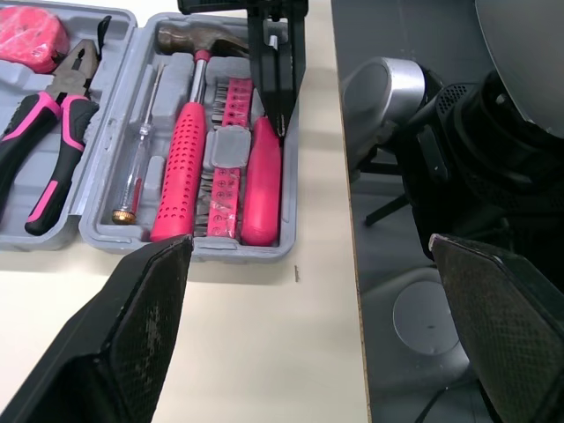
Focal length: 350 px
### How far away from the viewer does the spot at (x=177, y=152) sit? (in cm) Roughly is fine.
22

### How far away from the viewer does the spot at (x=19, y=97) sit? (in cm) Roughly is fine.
24

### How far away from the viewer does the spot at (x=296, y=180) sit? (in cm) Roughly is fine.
22

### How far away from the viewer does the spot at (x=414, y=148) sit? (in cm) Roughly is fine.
30

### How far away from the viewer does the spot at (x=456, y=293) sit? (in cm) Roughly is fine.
9

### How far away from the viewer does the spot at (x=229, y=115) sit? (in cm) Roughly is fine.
24

